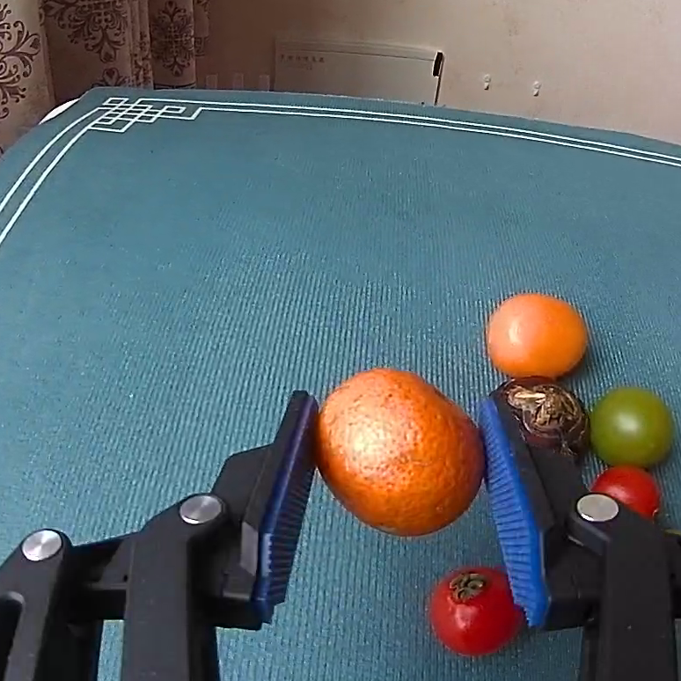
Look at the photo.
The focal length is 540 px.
Question: From the viewpoint of someone standing in front of the camera but facing toward the lens, on which side, right or left, does the orange fruit located at column 398, row 451 sit relative to the green tomato located at column 632, row 424?
Answer: right

Question: Would moving the gripper rightward in the image take it from the orange fruit located at column 398, row 451 toward the green tomato located at column 632, row 424?
Answer: yes

